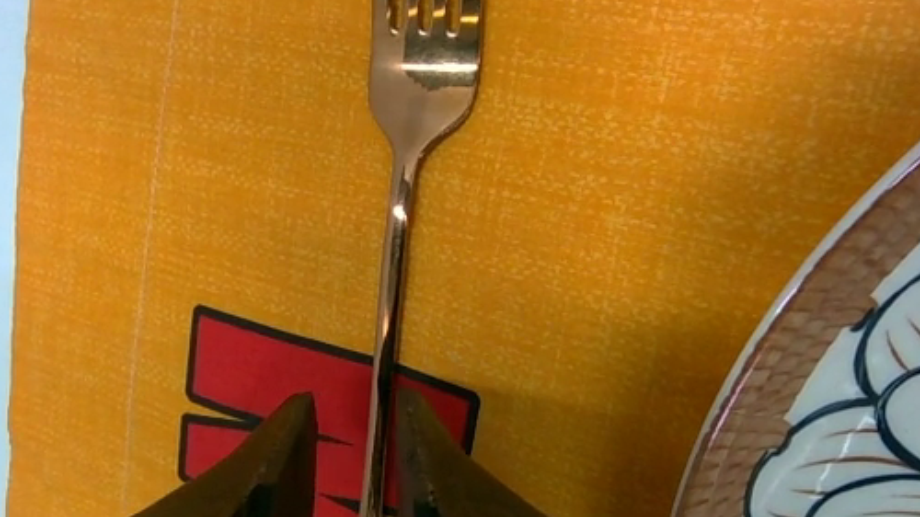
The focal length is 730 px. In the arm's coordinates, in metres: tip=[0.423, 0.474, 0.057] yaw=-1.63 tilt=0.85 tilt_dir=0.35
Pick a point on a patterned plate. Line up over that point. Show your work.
Patterned plate: pixel (838, 422)
Going straight down, the gripper lands at: (385, 392)
Gap right in the picture ≈ 0.085 m
Gap up in the picture ≈ 0.004 m
Picture right, in the arm's axes = (cos(yaw), sin(yaw)) = (cos(-1.63), sin(-1.63)) = (-0.059, -0.998)
Picture up, in the arm's axes = (-sin(yaw), cos(yaw)) = (0.998, -0.059)
Move = gap right × picture right + gap up × picture up = 0.085 × (-0.059, -0.998) + 0.004 × (0.998, -0.059) = (-0.001, -0.085) m
Target = tip + move = (0.423, 0.474) + (-0.001, -0.085) = (0.422, 0.389) m
Distance to move = √((-0.001)² + (-0.085)²) = 0.085 m
Lined up before moving (within 0.02 m)? 0.085 ≥ 0.02, so no
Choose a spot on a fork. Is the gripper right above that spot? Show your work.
Fork: pixel (427, 22)
Going straight down, the gripper lands at: (385, 392)
Gap right in the picture ≈ 0.012 m
Gap up in the picture ≈ 0.077 m
Picture right, in the arm's axes = (cos(yaw), sin(yaw)) = (cos(-1.63), sin(-1.63)) = (-0.059, -0.998)
Picture up, in the arm's axes = (-sin(yaw), cos(yaw)) = (0.998, -0.059)
Move = gap right × picture right + gap up × picture up = 0.012 × (-0.059, -0.998) + 0.077 × (0.998, -0.059) = (0.076, -0.017) m
Target = tip + move = (0.423, 0.474) + (0.076, -0.017) = (0.499, 0.457) m
Distance to move = √(0.076² + (-0.017)²) = 0.078 m
Lined up (within 0.02 m)? 0.078 ≥ 0.02, so no
